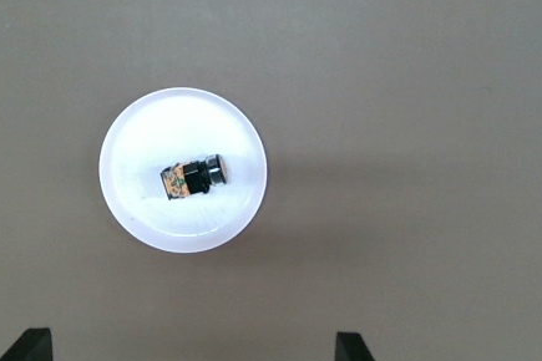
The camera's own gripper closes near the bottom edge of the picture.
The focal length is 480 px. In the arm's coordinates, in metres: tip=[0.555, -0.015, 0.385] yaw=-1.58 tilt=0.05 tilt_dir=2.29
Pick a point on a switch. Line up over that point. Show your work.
Switch: pixel (193, 177)
Spot straight below the gripper: (229, 172)
Offset right in the picture ≈ -0.037 m
Offset up in the picture ≈ -0.002 m
Picture right, in the arm's axes = (cos(yaw), sin(yaw)) = (cos(-1.58), sin(-1.58)) = (-0.009, -1.000)
Picture up, in the arm's axes = (-sin(yaw), cos(yaw)) = (1.000, -0.009)
Move = offset right · picture right + offset up · picture up = -0.037 · (-0.009, -1.000) + (-0.002) · (1.000, -0.009) = (-0.002, 0.037) m
New position = tip + move = (0.555, -0.015) + (-0.002, 0.037) = (0.553, 0.022) m
Distance to move = √((-0.002)² + 0.037²) = 0.037 m
Lined up already (within 0.02 m)? 0.037 ≥ 0.02, so no
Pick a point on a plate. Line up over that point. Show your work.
Plate: pixel (133, 204)
Spot straight below the gripper: (229, 172)
Offset right in the picture ≈ -0.110 m
Offset up in the picture ≈ -0.038 m
Picture right, in the arm's axes = (cos(yaw), sin(yaw)) = (cos(-1.58), sin(-1.58)) = (-0.009, -1.000)
Picture up, in the arm's axes = (-sin(yaw), cos(yaw)) = (1.000, -0.009)
Move = offset right · picture right + offset up · picture up = -0.110 · (-0.009, -1.000) + (-0.038) · (1.000, -0.009) = (-0.037, 0.110) m
New position = tip + move = (0.555, -0.015) + (-0.037, 0.110) = (0.518, 0.095) m
Distance to move = √((-0.037)² + 0.110²) = 0.116 m
Lined up already (within 0.02 m)? 0.116 ≥ 0.02, so no
